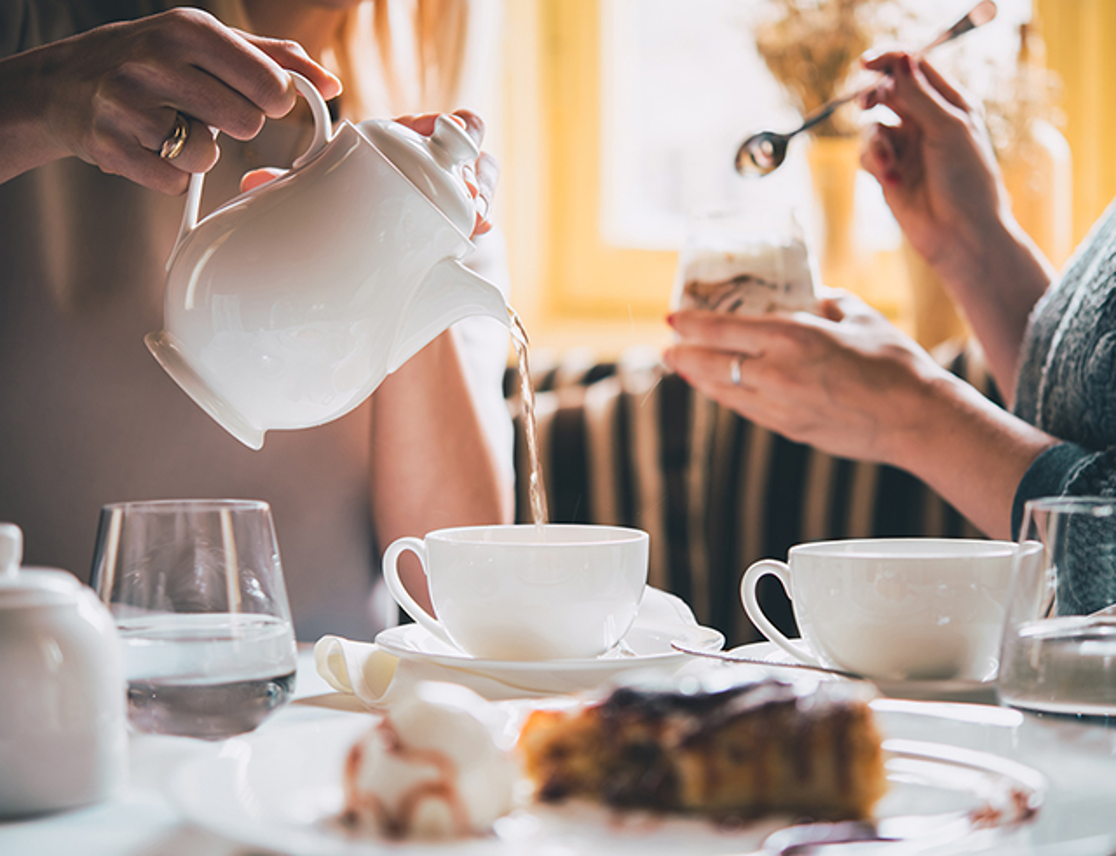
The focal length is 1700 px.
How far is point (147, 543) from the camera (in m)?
0.669
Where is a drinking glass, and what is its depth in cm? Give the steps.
Pixel: (197, 614)
Opposite edges: (166, 501), (229, 736)
Size in pixels = √((229 - 166)² + (736 - 501)²) = 243 px
Real size ≈ 9.6 cm
Depth = focal length × real size / size in pixels = 1700 × 9.6 / 243 = 67.2 cm
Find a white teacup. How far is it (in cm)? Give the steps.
Pixel: (893, 605)
Opposite edges: (743, 598), (1001, 609)
Size in pixels = √((1001 - 743)² + (609 - 598)²) = 258 px
Real size ≈ 11.3 cm
Depth = focal length × real size / size in pixels = 1700 × 11.3 / 258 = 74.5 cm
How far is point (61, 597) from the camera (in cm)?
60.0
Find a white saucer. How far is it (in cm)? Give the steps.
Pixel: (558, 672)
Opposite edges: (381, 647), (722, 644)
Size in pixels = √((722 - 381)² + (647 - 644)²) = 341 px
Real size ≈ 15.2 cm
Depth = focal length × real size / size in pixels = 1700 × 15.2 / 341 = 75.8 cm
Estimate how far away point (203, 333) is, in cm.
75.1
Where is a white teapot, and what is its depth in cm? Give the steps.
Pixel: (321, 276)
Opposite edges: (189, 391), (475, 147)
Size in pixels = √((475 - 189)² + (391 - 147)²) = 376 px
Real size ≈ 16.5 cm
Depth = focal length × real size / size in pixels = 1700 × 16.5 / 376 = 74.6 cm
